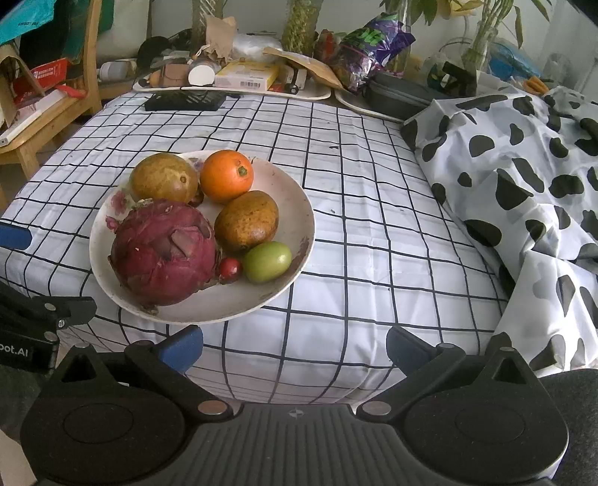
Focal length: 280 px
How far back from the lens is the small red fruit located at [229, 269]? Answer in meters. 0.204 m
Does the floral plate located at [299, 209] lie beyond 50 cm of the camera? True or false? false
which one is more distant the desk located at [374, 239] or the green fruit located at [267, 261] the desk
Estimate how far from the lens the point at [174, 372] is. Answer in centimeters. 6.9 cm
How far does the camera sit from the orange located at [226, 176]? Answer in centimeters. 23.6 cm
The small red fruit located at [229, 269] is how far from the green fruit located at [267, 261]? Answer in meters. 0.030 m
